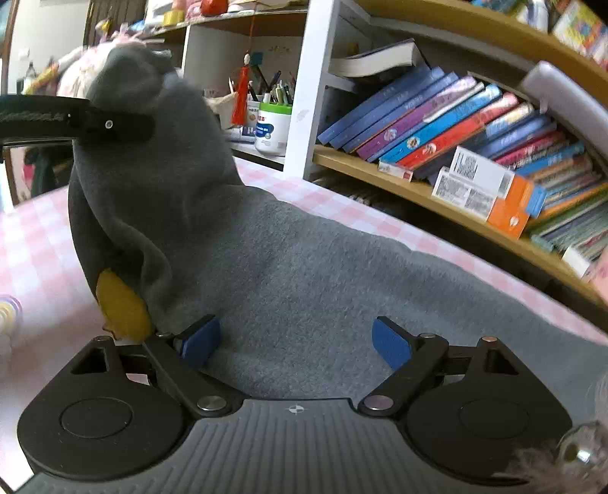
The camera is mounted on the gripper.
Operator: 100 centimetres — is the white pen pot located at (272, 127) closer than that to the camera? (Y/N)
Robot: Y
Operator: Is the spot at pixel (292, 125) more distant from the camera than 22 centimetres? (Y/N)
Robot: Y
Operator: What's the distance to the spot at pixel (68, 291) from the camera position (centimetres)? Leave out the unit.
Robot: 16.6
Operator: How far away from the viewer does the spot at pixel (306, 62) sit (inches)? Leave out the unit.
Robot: 13.8
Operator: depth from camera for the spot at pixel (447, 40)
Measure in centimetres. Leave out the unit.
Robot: 31.8
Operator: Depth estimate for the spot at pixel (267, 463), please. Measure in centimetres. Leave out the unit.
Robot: 4.0
